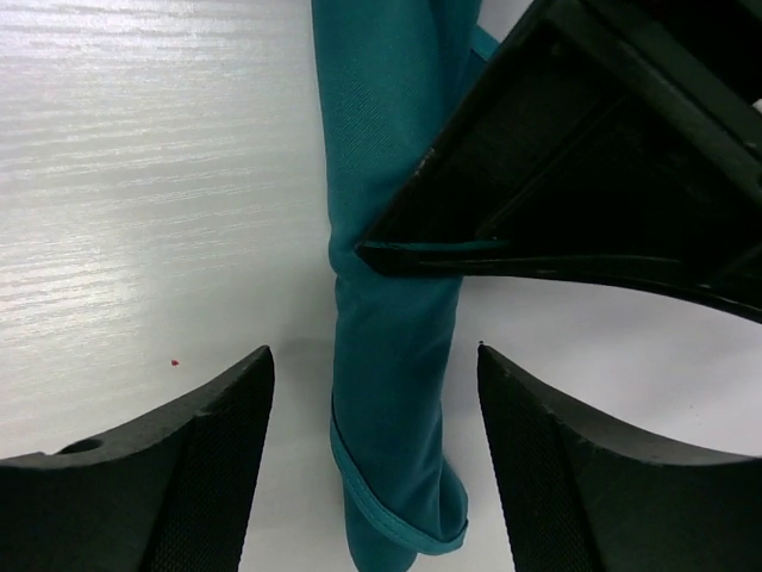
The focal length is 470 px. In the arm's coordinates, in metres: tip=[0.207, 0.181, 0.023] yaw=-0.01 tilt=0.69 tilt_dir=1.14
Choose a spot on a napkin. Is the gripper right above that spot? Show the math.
Napkin: at (393, 358)
Going straight down, the gripper lands at: (372, 352)
Error right in the image ≈ 0.006 m
Error up in the image ≈ -0.001 m
Image right, in the arm's axes = (cos(yaw), sin(yaw)) = (cos(-0.01), sin(-0.01)) = (1.000, -0.010)
Image up, in the arm's axes = (-sin(yaw), cos(yaw)) = (0.010, 1.000)
Move = error right · image right + error up · image up = 0.006 · (1.000, -0.010) + (-0.001) · (0.010, 1.000) = (0.006, -0.001) m
New position = tip + move = (0.207, 0.181) + (0.006, -0.001) = (0.213, 0.180) m
Length of the move = √(0.006² + (-0.001)²) = 0.006 m
Lined up (within 0.02 m)? 0.006 < 0.02, so yes
